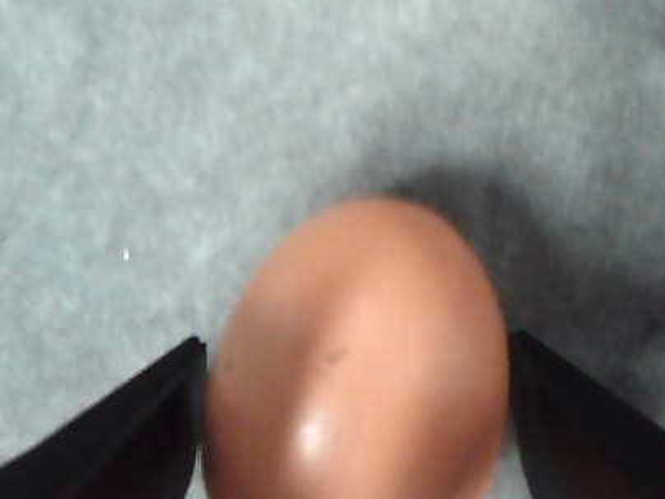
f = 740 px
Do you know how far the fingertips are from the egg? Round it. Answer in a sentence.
The egg lies roughly 3 cm from the fingertips.
